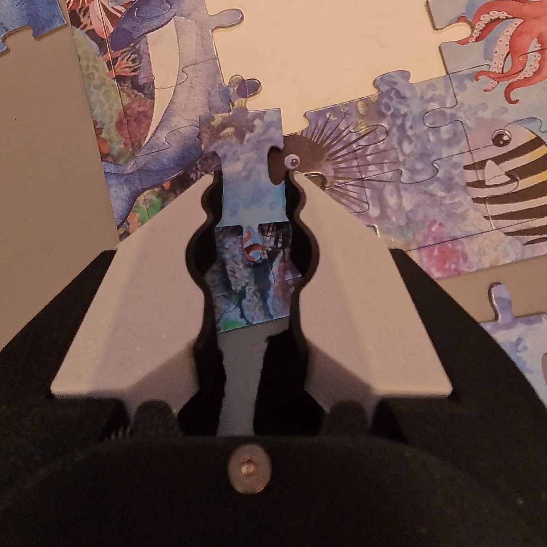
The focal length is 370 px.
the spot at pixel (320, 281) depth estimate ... 8.7 centimetres
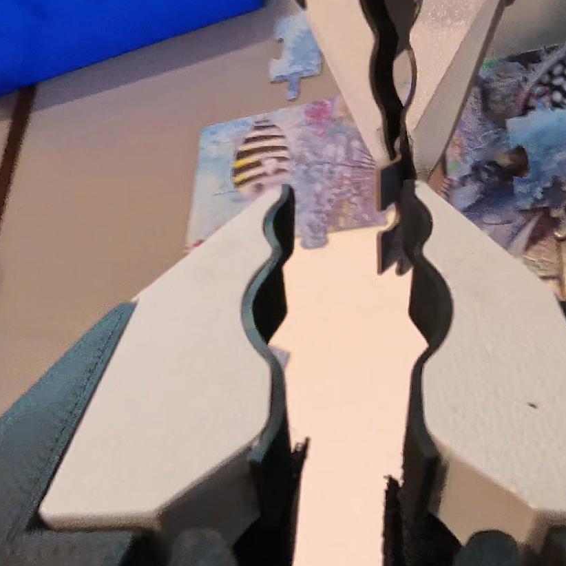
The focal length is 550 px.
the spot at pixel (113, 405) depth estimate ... 8.0 centimetres
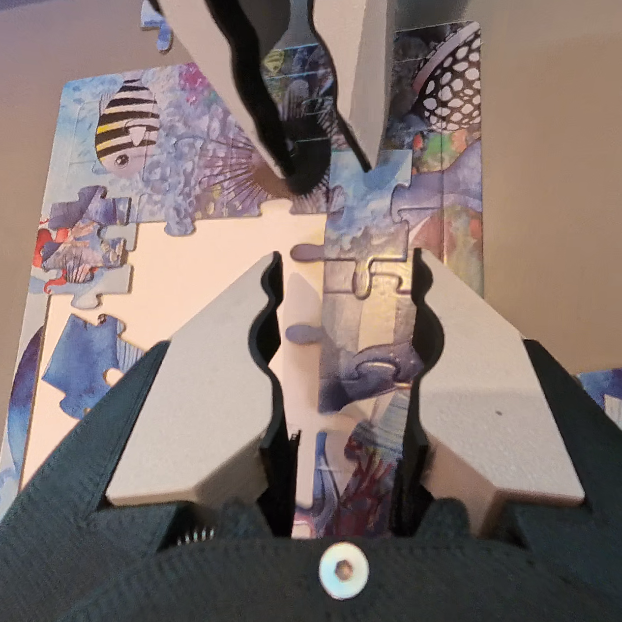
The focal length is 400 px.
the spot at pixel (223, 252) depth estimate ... 18.1 centimetres
